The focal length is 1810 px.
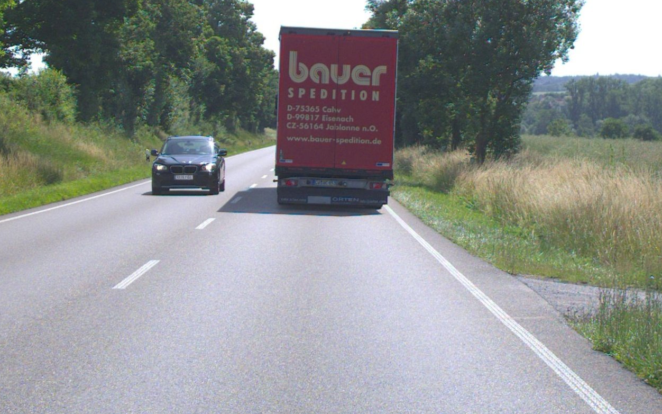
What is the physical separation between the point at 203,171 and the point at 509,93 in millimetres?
15809

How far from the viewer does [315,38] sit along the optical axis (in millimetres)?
38087

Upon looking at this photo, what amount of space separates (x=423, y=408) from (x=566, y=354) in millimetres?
3010

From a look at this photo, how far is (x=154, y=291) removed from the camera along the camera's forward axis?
17623mm

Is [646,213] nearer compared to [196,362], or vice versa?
[196,362]

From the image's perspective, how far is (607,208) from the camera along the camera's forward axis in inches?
1090

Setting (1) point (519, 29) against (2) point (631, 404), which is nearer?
(2) point (631, 404)

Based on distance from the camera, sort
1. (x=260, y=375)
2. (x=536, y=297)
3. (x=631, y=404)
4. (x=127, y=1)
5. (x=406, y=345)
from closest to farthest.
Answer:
(x=631, y=404), (x=260, y=375), (x=406, y=345), (x=536, y=297), (x=127, y=1)

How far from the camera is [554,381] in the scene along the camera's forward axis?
11484 mm

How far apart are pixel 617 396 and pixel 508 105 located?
50.8 m

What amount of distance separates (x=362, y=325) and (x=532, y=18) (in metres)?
45.2

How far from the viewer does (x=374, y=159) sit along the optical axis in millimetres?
38277

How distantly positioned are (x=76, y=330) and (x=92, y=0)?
4183 centimetres

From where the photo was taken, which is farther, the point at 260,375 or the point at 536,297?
the point at 536,297

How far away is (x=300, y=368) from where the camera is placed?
12017 millimetres

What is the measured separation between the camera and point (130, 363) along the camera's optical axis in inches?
479

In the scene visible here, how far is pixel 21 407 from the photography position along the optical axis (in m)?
10.2

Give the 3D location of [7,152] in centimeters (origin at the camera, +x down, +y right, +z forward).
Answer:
(-151, -909, 5085)

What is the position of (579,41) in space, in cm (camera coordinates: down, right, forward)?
(-545, 826, 6004)

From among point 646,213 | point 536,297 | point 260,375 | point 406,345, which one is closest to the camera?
point 260,375

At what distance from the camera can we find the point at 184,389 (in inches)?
429

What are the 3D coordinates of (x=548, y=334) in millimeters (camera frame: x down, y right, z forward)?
(1009, 1728, 14433)

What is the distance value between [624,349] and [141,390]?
3920 mm
